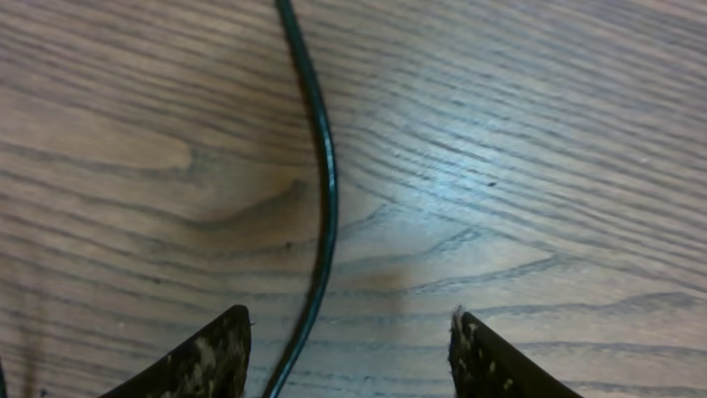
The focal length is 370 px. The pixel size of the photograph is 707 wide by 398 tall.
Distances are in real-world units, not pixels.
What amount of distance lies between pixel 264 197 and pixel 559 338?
0.388 ft

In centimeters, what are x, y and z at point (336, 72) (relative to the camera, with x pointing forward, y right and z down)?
(12.4, -0.6, -4.3)

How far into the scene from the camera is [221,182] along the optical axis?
12.5cm

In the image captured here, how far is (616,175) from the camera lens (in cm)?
12.9

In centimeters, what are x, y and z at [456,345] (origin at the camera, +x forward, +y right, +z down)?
(9.1, 2.6, 3.7)

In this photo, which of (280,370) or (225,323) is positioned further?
(280,370)

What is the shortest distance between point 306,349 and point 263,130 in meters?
0.078

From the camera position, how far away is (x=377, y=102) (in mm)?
125

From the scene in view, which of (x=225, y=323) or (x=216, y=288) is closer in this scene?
(x=225, y=323)

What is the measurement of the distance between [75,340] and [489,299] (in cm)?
14.7

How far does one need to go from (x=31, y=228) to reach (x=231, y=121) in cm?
7.7

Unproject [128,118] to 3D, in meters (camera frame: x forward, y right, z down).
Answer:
(0.123, -0.076, -0.027)

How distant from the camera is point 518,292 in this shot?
0.131 meters

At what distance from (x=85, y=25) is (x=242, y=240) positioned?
88mm

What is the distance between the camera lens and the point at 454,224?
12.8cm

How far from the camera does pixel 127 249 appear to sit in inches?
4.93

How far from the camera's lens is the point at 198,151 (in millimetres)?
124

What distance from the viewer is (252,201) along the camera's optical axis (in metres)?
0.125

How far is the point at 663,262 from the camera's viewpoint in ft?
0.431

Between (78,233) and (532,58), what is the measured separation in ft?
0.551
